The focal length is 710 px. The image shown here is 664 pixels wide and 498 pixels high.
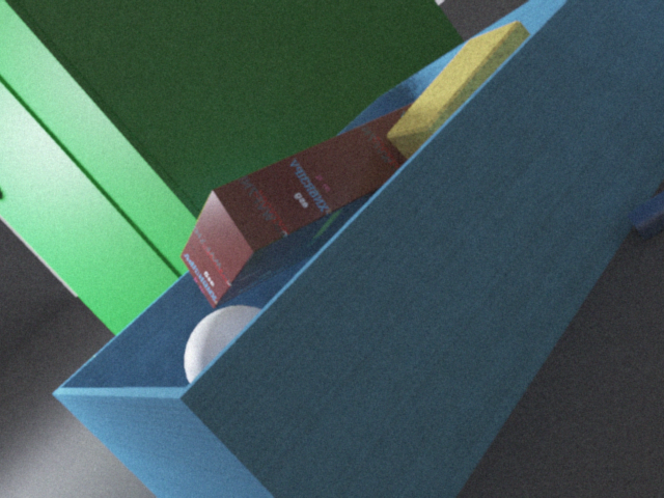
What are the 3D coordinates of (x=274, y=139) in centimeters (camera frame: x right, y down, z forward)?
(-6.0, -11.4, 73.6)

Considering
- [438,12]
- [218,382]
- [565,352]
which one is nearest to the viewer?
[218,382]

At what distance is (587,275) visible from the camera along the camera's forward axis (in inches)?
14.64

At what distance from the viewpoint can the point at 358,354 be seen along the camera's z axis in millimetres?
296

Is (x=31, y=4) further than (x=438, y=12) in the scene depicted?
No

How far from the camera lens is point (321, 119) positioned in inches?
30.17

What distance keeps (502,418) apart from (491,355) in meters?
0.030

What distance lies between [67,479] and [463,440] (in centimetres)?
64.6

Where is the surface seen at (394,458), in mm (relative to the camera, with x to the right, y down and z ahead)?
(26, 88, 296)

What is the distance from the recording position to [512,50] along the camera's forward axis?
45.4 centimetres

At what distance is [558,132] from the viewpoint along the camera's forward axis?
14.94 inches

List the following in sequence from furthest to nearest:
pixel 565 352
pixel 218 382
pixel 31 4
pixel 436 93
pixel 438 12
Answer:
pixel 438 12 > pixel 31 4 > pixel 436 93 > pixel 565 352 > pixel 218 382

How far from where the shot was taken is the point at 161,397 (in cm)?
27.7

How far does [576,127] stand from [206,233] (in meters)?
0.242

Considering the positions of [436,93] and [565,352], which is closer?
[565,352]

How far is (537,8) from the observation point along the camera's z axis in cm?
51.5

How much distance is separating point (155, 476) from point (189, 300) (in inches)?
5.97

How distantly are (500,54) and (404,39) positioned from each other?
15.92 inches

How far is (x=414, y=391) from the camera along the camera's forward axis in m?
0.306

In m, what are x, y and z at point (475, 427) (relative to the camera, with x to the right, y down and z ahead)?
(0.065, 0.081, 0.319)

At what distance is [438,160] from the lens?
0.335 meters

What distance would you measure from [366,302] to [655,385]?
0.398 ft

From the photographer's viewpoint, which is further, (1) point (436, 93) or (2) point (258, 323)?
(1) point (436, 93)
